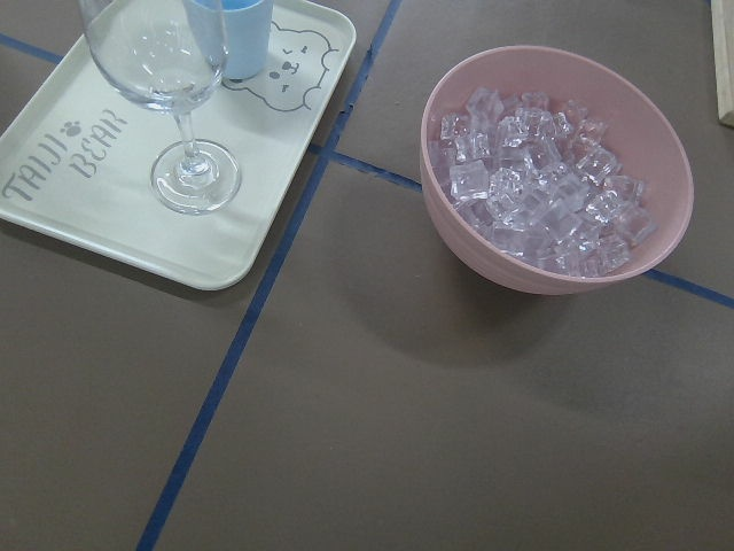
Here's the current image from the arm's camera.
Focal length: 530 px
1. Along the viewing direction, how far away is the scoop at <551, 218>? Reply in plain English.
No scoop in view, so I can't say.
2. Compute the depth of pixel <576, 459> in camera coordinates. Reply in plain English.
The estimated depth of pixel <576, 459> from the camera is 38.7 cm.
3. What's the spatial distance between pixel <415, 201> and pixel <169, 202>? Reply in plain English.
From pixel <415, 201> to pixel <169, 202> it is 20.2 cm.
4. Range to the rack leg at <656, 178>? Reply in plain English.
I don't see the rack leg anywhere in the frame.
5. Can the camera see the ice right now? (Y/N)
Y
